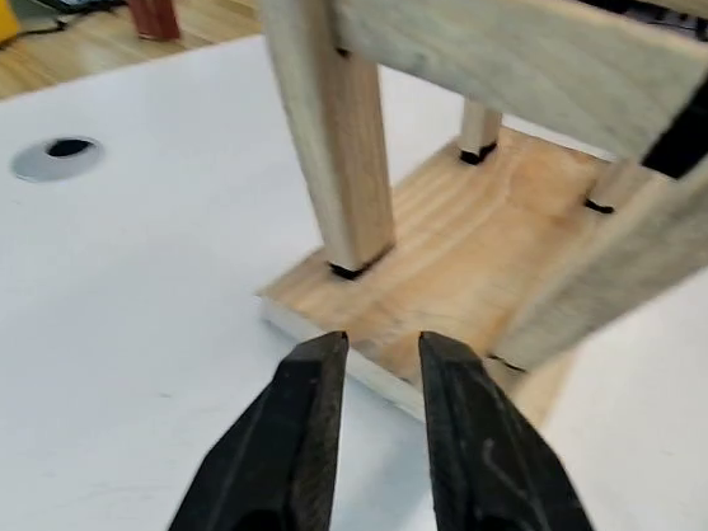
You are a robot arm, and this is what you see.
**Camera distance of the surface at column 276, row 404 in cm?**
6.5 centimetres.

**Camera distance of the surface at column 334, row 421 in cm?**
8.0 centimetres.

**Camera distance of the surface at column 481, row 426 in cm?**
6.0 centimetres.

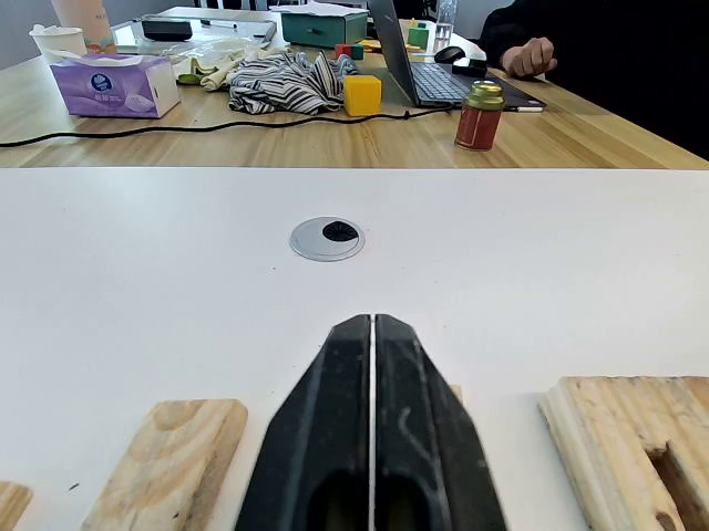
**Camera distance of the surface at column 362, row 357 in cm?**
7.4 centimetres.

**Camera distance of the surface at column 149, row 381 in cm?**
17.8 centimetres.

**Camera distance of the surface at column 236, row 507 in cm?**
13.7 centimetres.

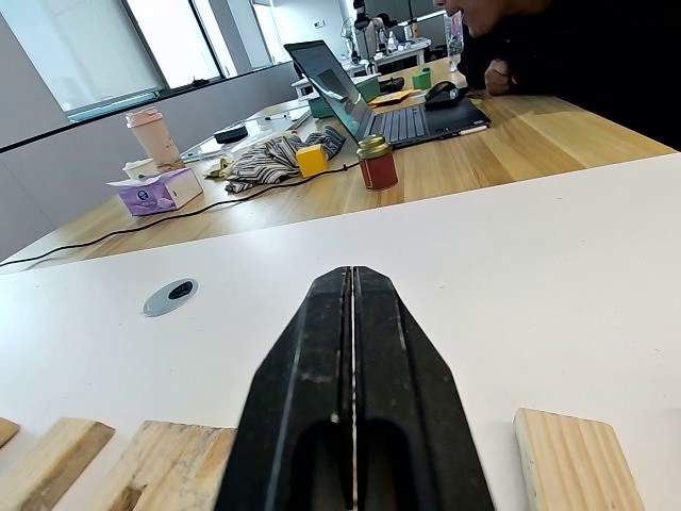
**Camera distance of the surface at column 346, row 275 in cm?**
8.7 centimetres.

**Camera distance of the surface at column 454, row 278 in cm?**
27.0 centimetres.

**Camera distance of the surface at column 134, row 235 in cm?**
63.6 centimetres.

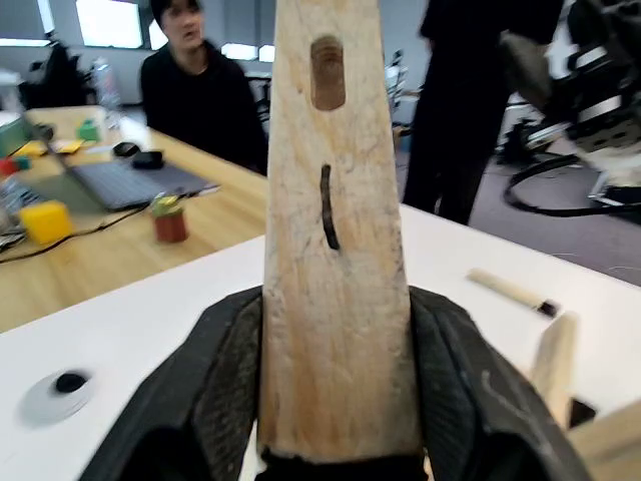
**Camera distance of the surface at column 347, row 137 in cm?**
9.1 centimetres.

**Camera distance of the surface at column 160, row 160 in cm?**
82.6 centimetres.

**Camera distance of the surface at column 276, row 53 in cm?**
9.8 centimetres.

